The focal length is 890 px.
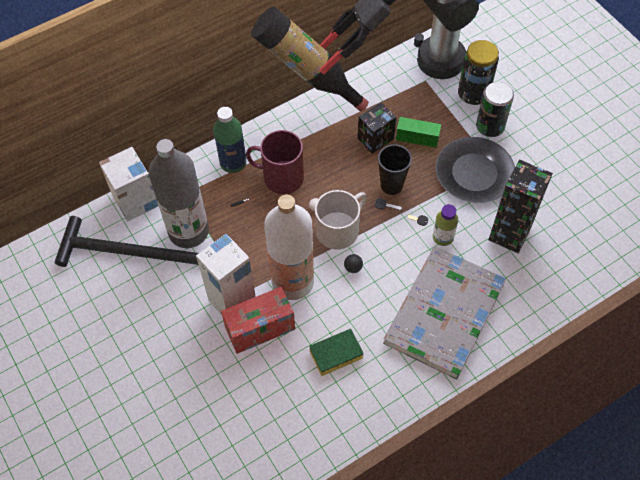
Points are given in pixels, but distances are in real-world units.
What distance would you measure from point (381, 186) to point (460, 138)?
0.22m

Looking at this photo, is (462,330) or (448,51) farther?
(448,51)

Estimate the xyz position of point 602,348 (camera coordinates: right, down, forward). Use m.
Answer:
(0.504, 0.194, 1.583)

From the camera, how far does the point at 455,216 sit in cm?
180.0

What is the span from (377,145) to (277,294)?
0.45 metres

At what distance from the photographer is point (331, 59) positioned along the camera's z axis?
71.94 inches

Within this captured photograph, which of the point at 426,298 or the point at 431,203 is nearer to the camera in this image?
the point at 426,298

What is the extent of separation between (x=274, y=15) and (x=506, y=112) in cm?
54.8

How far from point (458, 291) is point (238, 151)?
553 millimetres

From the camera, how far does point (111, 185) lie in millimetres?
1818

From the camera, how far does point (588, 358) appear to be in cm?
158.1

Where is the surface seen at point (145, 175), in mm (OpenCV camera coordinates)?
(-356, -132, 1811)

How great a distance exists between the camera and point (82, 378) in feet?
5.69

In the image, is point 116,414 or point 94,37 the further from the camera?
point 94,37

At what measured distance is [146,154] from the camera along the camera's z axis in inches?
96.95

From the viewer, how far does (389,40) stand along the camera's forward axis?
8.878 ft

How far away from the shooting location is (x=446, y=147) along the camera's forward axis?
6.476 feet

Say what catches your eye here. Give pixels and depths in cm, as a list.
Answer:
- hammer (114, 247): 184.8 cm
- mug (338, 215): 190.4 cm
